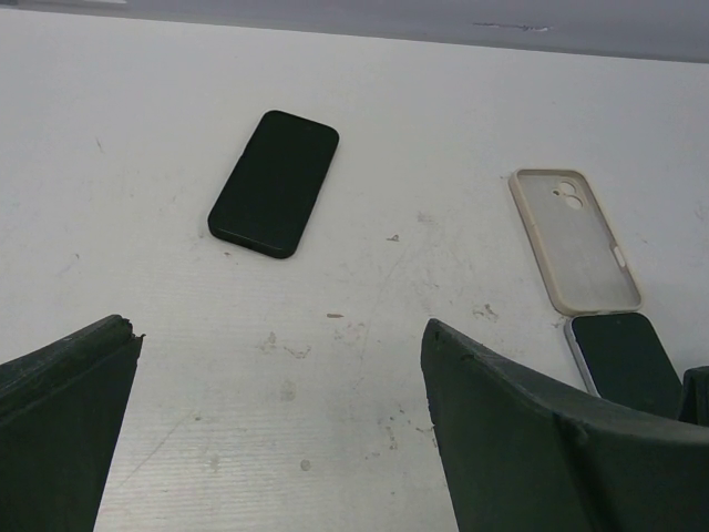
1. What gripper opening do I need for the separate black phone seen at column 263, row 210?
Around 0.075 m
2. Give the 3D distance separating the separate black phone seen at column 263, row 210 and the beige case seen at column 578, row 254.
Around 0.278 m
